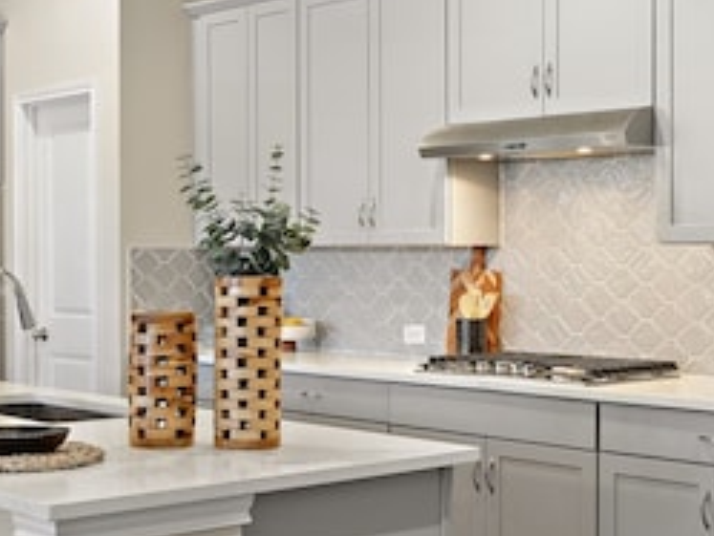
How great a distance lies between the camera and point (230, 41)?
6.46 m

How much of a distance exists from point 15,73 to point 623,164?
3.31 meters

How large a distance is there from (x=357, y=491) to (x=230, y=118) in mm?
3595

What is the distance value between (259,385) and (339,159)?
295cm

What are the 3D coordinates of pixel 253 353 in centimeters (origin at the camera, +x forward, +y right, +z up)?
(313, -23, -19)

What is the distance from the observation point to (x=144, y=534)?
2677mm

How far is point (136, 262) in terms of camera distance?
6474mm

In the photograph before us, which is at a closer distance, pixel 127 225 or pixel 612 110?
pixel 612 110

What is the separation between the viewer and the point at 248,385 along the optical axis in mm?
3138

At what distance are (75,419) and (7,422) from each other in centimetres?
70

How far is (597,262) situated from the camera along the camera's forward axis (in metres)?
5.42

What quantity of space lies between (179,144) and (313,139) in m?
0.86

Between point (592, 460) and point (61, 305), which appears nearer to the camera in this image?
point (592, 460)

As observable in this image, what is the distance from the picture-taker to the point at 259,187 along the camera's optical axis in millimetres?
6332

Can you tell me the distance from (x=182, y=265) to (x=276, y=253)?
3541 millimetres

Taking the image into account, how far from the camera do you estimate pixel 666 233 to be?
4.81m

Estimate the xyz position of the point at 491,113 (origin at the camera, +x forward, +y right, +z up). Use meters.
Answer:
(5.39, 0.50, 0.58)

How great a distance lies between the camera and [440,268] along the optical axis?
601 centimetres

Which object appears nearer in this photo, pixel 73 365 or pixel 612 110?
pixel 612 110

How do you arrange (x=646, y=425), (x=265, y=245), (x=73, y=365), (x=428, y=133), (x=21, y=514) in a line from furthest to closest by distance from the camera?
(x=73, y=365)
(x=428, y=133)
(x=646, y=425)
(x=265, y=245)
(x=21, y=514)

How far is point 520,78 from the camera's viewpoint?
5281mm

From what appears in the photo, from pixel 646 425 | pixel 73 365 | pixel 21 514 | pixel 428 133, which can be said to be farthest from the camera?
pixel 73 365

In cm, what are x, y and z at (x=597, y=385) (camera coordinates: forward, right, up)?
(470, 78, -38)
